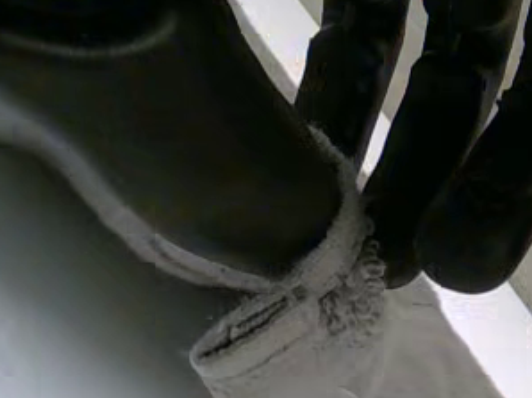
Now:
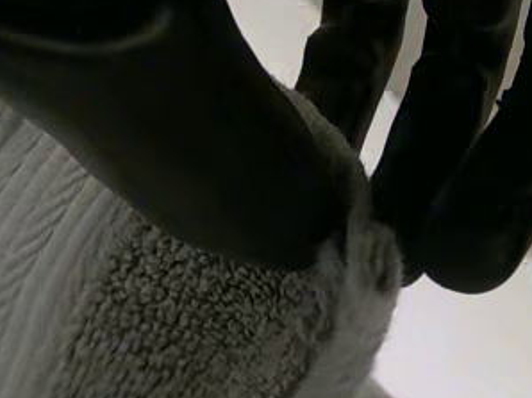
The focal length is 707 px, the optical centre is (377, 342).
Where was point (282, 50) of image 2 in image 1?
hidden
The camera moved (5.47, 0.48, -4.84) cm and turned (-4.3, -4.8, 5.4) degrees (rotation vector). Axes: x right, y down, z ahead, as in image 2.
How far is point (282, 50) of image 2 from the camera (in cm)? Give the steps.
In image 1: hidden, so can't triangulate
Depth by eye ≈ 66.8 cm
